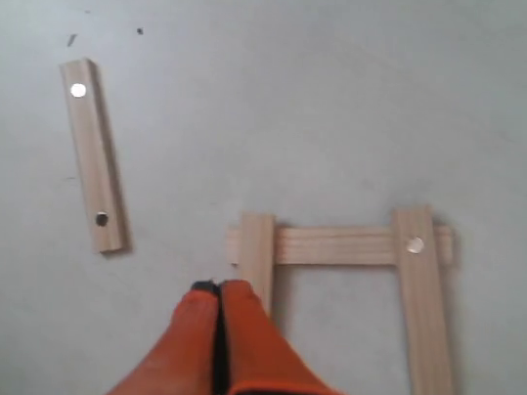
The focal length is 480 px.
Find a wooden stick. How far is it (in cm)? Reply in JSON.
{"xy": [82, 90], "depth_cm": 27.4}
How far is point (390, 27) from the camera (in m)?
0.24
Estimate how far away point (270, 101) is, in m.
0.25
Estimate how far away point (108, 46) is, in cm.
27.5
